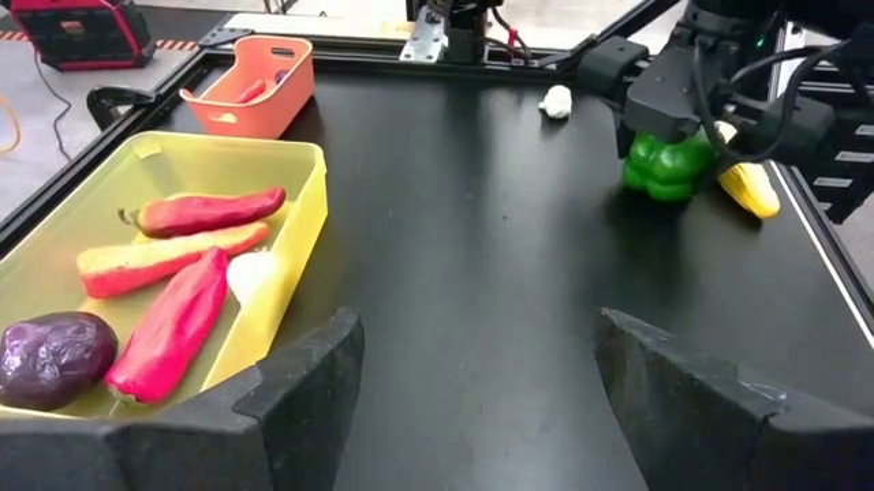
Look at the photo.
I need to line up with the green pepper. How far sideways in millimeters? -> Right: 187 millimetres.
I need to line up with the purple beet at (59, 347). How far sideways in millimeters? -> Left: 251 millimetres.
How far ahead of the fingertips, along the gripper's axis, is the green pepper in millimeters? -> Approximately 294 millimetres.
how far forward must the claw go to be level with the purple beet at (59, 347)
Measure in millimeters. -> Approximately 141 millimetres.
